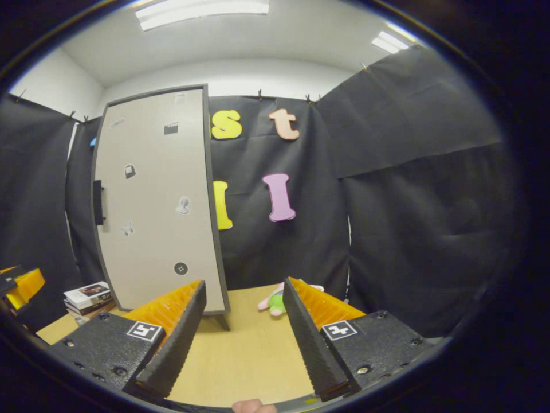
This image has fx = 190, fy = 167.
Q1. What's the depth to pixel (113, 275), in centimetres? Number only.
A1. 31.6

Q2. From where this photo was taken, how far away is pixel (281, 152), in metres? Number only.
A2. 1.052

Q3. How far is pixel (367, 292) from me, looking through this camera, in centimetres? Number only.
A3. 95.1

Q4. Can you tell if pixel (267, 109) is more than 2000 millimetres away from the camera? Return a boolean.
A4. false

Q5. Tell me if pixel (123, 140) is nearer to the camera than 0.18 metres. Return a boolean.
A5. false

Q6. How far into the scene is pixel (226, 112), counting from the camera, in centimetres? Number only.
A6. 97.0

